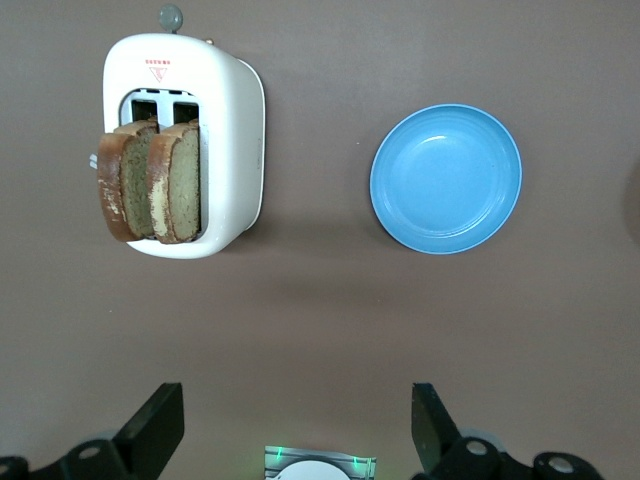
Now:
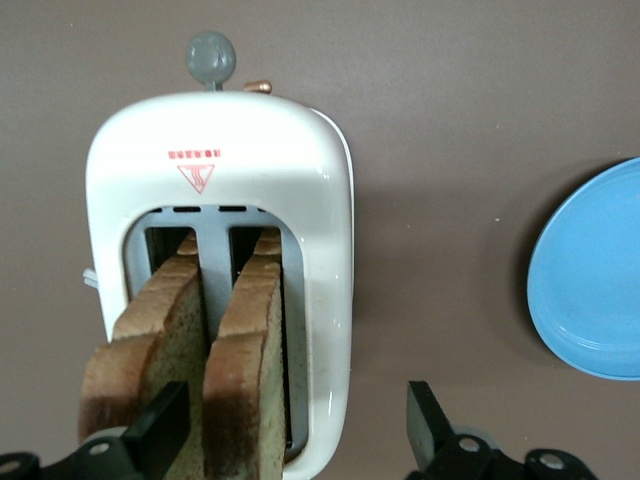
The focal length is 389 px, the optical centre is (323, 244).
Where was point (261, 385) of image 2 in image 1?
[174, 151]
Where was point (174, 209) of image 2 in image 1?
[146, 90]
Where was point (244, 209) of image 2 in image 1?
[181, 93]
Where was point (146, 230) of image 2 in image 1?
[132, 101]
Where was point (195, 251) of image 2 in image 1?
[156, 116]
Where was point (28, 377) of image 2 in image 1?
[43, 235]
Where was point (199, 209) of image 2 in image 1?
[159, 91]
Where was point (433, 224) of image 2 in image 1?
[318, 143]
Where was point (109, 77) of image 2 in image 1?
[116, 30]
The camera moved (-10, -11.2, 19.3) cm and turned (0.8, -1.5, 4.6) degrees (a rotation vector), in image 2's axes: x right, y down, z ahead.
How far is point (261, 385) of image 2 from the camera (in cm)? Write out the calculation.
Match in image 1: (174, 151)
Lens distortion: small
With the camera's turn undone = (174, 151) rotated by (-0.8, 1.5, -4.6) degrees = (179, 169)
Parallax in y = 169 - 385 = -216 px
Pixels from centre = 169 - 244 = -75 px
Depth = (focal length * move down - pixels from centre * move ahead) / parallax = (389 * (-11.2) - (-75) * 19.3) / (-216) = (-4356.8 - (-1447.5)) / (-216) = -2909.3 / (-216) = 13.5 cm
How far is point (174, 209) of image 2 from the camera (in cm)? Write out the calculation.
Match in image 1: (146, 90)
Lens distortion: small
With the camera's turn undone = (146, 90) rotated by (-0.8, 1.5, -4.6) degrees = (148, 112)
Parallax in y = 112 - 209 = -97 px
Pixels from centre = 112 - 244 = -132 px
Depth = (focal length * move down - pixels from centre * move ahead) / parallax = (389 * (-11.2) - (-132) * 19.3) / (-97) = (-4356.8 - (-2547.6)) / (-97) = -1809.2 / (-97) = 18.7 cm
